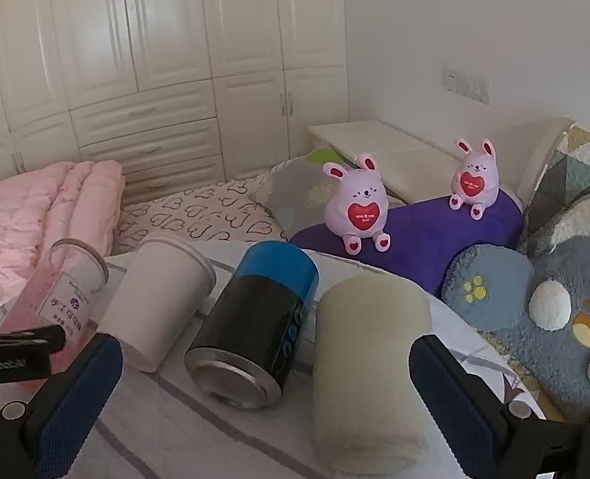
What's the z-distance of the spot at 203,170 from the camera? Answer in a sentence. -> Judging by eye, the spot at 203,170 is 187 cm from the camera.
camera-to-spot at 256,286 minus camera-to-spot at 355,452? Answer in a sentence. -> Taking the spot at 355,452 as the reference, the spot at 256,286 is farther away by 8 cm.
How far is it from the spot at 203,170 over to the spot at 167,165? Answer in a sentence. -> In the real scene, the spot at 203,170 and the spot at 167,165 are separated by 21 cm, point to point.
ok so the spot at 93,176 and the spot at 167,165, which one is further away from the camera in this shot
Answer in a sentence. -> When the spot at 93,176 and the spot at 167,165 are compared by camera distance, the farther is the spot at 167,165.
